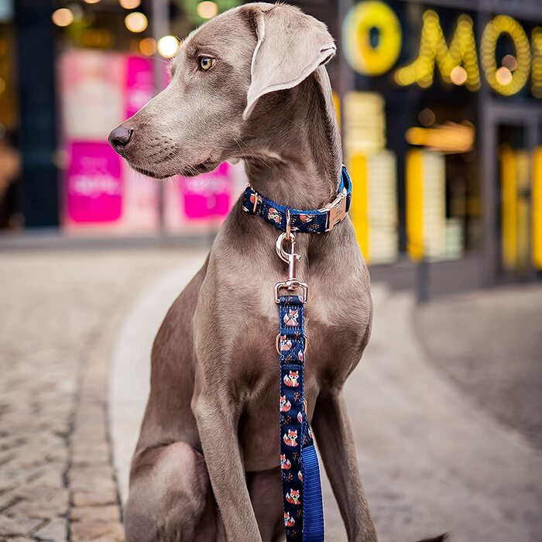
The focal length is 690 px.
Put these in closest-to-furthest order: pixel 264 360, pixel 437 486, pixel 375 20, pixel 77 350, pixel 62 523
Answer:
pixel 264 360 < pixel 62 523 < pixel 437 486 < pixel 77 350 < pixel 375 20

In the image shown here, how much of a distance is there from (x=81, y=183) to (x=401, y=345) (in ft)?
18.7

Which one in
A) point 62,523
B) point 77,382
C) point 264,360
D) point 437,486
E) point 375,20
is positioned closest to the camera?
point 264,360

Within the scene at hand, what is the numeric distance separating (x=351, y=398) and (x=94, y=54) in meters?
7.33

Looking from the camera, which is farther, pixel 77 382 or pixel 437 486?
pixel 77 382

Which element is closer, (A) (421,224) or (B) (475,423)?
(B) (475,423)

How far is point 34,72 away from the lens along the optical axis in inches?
377

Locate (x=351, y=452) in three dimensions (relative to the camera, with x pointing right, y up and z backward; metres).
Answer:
(0.23, -0.52, -2.00)

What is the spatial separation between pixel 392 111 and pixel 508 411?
20.2 feet

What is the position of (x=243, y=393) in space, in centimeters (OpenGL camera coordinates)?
(-7, -33, -184)

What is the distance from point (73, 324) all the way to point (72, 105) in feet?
16.8

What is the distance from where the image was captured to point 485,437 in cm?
392

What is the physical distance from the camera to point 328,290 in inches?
72.2

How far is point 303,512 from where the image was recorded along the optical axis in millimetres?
1901

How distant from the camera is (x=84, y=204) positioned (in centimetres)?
975

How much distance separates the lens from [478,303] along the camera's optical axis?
895cm

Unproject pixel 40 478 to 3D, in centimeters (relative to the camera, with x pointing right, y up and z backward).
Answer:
(-93, -84, -278)

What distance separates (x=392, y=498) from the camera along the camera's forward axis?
3.04m

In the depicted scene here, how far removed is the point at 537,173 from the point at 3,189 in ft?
26.3

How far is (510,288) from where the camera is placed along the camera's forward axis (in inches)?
415

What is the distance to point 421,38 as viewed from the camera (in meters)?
9.70

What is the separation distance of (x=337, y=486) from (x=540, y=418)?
2.75m

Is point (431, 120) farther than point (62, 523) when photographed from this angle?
Yes
